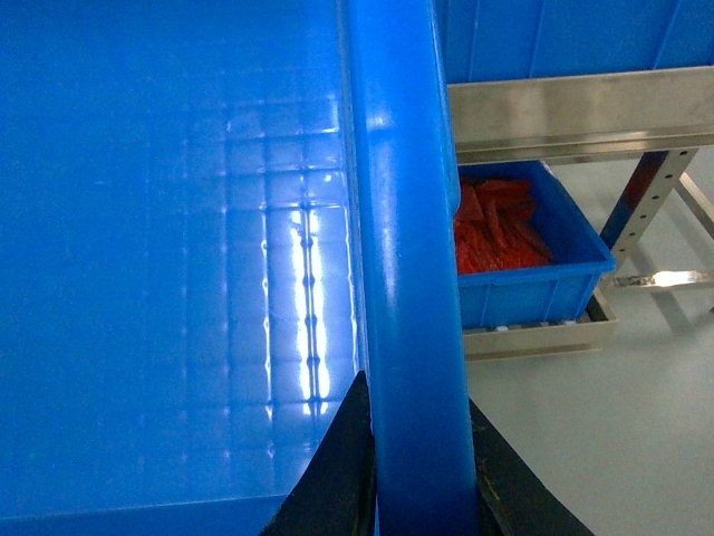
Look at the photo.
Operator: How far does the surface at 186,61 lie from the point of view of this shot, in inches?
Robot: Somewhere near 10.4 in.
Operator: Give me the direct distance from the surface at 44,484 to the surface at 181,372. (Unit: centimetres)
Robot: That's roughly 8.0 cm.
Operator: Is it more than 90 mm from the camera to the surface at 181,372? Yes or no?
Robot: Yes
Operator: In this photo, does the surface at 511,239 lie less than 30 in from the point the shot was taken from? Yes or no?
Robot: No
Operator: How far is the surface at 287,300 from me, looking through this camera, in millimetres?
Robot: About 233 mm.
